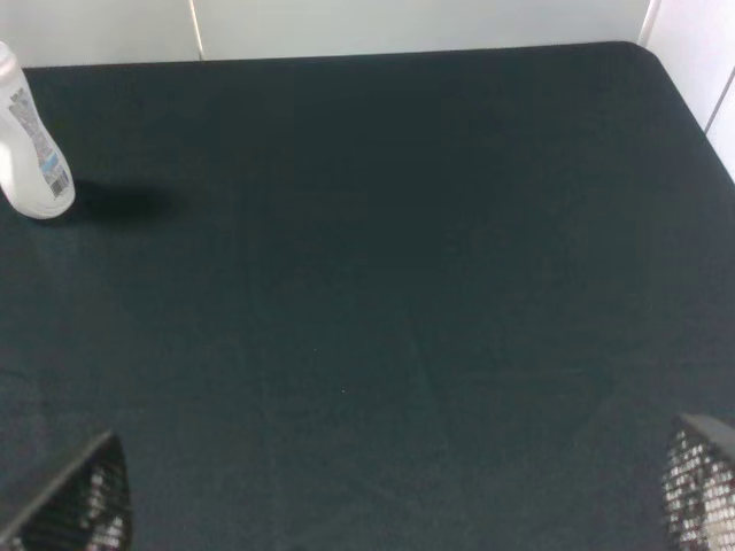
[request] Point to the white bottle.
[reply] (30, 149)
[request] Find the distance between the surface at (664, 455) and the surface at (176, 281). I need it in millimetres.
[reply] Approximately 320 mm
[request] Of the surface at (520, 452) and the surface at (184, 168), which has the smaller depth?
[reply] The surface at (520, 452)
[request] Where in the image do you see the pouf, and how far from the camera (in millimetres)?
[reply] Not in this picture
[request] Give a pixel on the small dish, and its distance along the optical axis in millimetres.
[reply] Small dish not found
